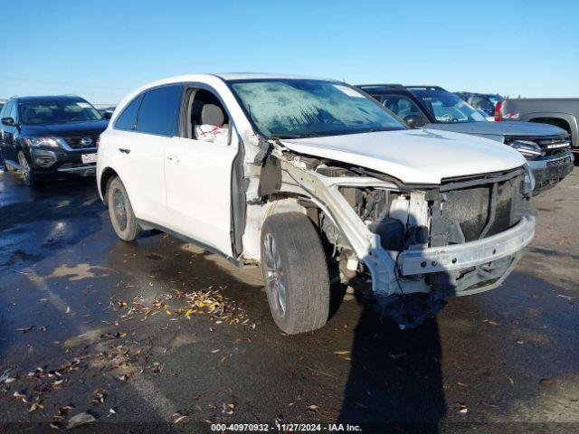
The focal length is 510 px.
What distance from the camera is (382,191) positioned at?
3311 mm

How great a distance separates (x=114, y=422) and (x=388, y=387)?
159 centimetres

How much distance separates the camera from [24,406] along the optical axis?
2994mm

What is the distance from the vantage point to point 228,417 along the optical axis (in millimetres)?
2834

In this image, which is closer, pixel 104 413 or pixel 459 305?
pixel 104 413

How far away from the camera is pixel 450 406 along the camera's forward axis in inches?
113

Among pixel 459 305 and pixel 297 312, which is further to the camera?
pixel 459 305

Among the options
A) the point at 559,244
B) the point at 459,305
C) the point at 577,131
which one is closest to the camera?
the point at 459,305

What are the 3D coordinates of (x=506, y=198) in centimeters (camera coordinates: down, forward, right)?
(-13, 362, 154)

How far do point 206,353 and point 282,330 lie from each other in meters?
0.57

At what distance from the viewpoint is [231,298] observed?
4.47m

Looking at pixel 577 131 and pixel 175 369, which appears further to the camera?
pixel 577 131

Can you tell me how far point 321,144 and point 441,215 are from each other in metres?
0.99

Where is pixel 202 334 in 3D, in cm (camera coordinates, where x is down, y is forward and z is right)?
(89, 384, -66)

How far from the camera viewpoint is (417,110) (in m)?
8.22

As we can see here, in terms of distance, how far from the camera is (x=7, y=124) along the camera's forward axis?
10828 mm

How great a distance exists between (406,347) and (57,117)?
1015 cm

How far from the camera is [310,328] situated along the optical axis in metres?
3.54

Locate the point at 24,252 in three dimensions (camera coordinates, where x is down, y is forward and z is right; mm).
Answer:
(434, 6168, -3211)

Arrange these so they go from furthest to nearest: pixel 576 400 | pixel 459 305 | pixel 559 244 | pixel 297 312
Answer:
pixel 559 244, pixel 459 305, pixel 297 312, pixel 576 400

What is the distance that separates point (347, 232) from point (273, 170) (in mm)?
909

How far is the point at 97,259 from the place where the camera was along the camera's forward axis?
580 cm

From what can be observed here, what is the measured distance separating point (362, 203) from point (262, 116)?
1272 mm
